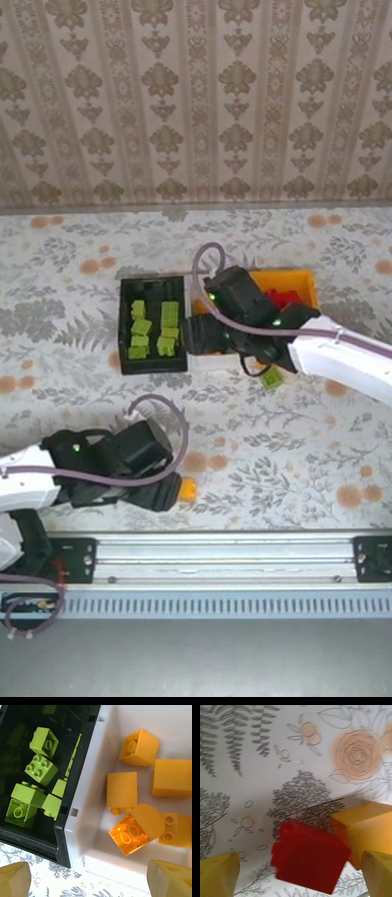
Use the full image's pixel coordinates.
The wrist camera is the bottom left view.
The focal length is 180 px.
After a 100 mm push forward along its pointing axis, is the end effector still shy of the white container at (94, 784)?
no

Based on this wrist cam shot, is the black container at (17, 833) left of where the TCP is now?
yes

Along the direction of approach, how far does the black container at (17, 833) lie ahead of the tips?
Roughly 9.6 cm ahead of the tips.

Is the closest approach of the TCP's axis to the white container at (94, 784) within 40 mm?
yes

